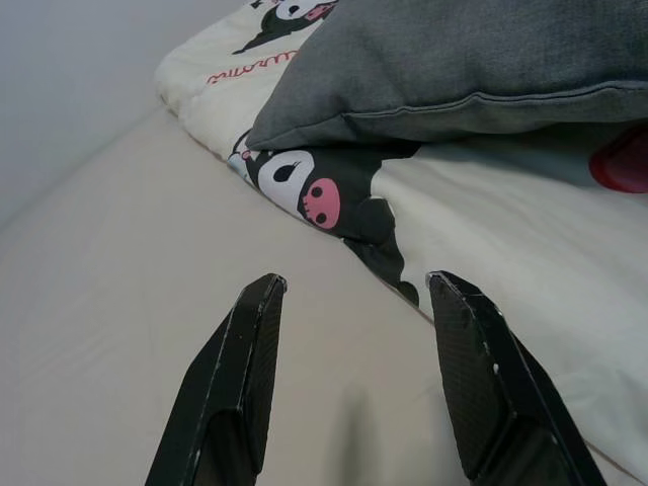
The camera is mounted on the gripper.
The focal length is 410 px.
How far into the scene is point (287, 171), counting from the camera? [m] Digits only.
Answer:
0.355
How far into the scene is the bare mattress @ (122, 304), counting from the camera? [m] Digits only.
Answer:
0.415
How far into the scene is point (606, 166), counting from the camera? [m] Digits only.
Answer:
0.235
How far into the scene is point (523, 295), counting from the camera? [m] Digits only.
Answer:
0.202
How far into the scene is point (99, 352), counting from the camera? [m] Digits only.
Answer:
0.376
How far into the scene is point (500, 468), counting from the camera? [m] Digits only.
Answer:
0.074
